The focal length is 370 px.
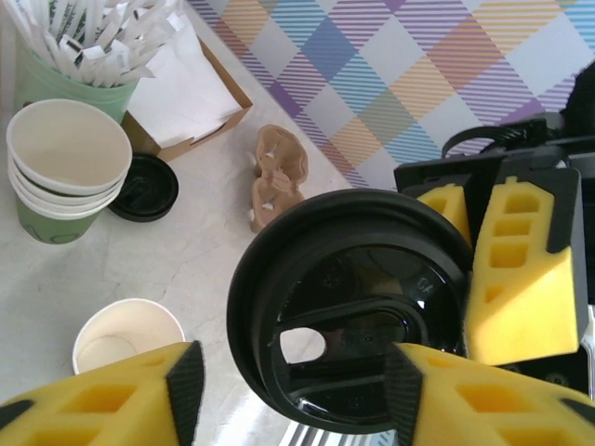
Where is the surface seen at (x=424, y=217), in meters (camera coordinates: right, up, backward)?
(0.042, 0.002, -0.116)

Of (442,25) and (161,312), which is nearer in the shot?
(161,312)

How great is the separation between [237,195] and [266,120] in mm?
200

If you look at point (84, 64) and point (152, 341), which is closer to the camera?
point (84, 64)

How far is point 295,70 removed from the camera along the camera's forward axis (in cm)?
77.2

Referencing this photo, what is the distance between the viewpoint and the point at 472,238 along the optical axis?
0.507 feet

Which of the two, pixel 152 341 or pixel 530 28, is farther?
pixel 530 28

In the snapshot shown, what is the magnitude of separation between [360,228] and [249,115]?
0.61 m

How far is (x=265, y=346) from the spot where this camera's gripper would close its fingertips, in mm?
19

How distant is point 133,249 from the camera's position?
0.45 metres

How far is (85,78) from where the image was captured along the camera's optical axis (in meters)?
0.32

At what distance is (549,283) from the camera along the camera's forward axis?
0.10 m

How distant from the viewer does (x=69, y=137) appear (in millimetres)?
325

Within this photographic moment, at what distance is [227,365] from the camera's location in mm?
457

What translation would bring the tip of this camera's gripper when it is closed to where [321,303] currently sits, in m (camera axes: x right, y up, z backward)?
(0.008, 0.010, -0.021)

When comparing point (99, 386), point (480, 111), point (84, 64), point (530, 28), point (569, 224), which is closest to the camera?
point (99, 386)

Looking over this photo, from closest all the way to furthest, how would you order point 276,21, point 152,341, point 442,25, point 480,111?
point 152,341
point 442,25
point 480,111
point 276,21

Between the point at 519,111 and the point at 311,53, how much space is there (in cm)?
39.9

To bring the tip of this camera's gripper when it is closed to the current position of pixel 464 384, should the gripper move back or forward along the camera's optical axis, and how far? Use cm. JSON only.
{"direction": "back", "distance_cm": 2.3}

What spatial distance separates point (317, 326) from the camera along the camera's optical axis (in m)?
0.12

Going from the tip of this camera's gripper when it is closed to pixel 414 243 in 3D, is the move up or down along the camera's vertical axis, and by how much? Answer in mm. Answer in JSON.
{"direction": "up", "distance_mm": 29}

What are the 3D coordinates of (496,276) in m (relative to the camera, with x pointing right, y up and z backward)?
(0.060, -0.015, -0.106)

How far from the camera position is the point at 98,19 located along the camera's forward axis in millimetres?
329

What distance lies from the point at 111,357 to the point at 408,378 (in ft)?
1.29

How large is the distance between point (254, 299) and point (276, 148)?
0.56m

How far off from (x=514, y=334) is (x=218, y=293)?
427 millimetres

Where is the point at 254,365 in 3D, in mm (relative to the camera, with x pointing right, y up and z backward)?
(-13, -48, -123)
